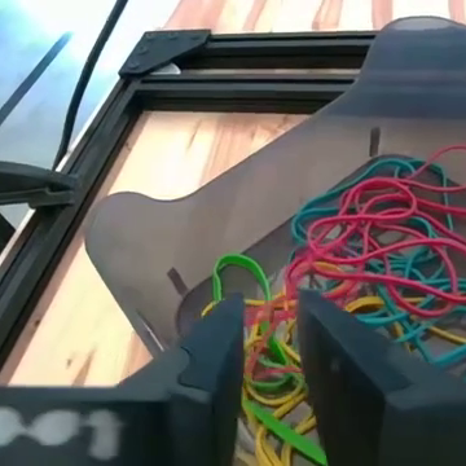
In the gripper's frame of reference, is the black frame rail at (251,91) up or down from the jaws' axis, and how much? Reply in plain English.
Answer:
Shift 52 mm up.
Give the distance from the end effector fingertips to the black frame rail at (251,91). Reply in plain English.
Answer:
It measures 215 mm.
